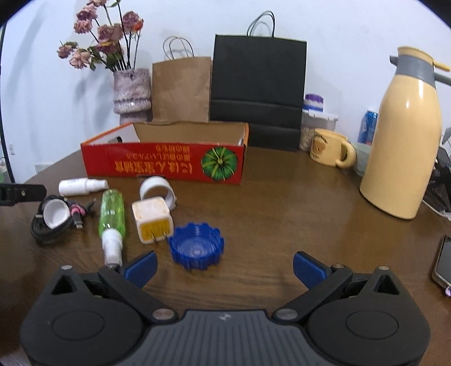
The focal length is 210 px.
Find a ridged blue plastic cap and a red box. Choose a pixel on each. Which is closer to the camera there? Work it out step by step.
Ridged blue plastic cap: pixel (196, 245), depth ≈ 20.3 cm
Red box: pixel (201, 151), depth ≈ 32.7 cm
Comparison: 20.3 < 32.7
Closer to the camera: ridged blue plastic cap
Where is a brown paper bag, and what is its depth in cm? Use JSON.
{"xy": [180, 82], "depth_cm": 56.1}
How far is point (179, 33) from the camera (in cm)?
52.2
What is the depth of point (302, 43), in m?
0.41
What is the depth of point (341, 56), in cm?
47.9
